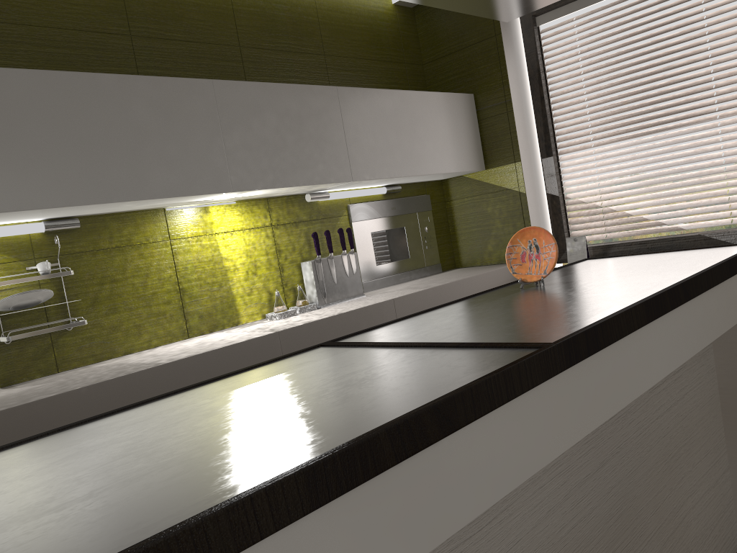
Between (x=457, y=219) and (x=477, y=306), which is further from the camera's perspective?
(x=457, y=219)

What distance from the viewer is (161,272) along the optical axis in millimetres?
2575

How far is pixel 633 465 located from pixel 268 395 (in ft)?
3.89

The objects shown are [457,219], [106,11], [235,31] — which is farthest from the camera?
[457,219]

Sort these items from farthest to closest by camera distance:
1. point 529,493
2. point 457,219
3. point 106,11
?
point 457,219, point 106,11, point 529,493

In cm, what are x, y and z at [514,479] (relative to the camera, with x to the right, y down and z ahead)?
(24, 33, 104)

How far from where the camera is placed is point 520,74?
11.6 feet

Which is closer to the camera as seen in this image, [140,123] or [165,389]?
[165,389]

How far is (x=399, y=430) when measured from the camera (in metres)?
0.86

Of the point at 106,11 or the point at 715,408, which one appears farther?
the point at 106,11

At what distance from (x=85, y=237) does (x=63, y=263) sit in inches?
5.0

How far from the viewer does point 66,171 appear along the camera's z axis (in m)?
2.02

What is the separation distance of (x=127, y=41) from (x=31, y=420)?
1.54 metres

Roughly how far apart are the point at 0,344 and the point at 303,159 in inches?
52.2

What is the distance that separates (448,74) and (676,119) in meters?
1.27

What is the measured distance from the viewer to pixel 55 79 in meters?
2.02

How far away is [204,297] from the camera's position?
8.87ft

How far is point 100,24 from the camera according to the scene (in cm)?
247

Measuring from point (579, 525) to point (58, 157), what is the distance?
184 cm

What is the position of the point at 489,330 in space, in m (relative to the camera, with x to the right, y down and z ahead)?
(0.27, 0.12, 1.44)

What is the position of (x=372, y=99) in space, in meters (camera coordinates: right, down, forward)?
(0.02, -0.84, 3.02)

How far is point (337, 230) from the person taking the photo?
3060 millimetres

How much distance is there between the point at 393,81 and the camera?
364cm
